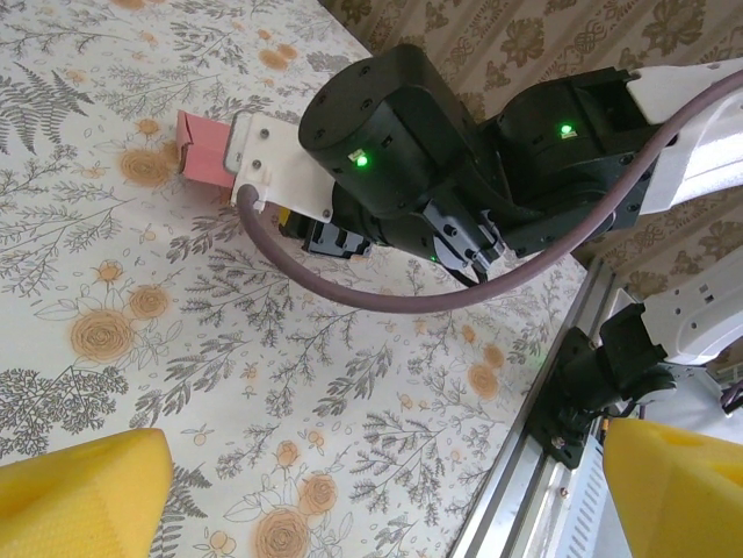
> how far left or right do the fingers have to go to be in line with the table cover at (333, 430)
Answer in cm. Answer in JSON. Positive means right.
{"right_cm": -3.7}
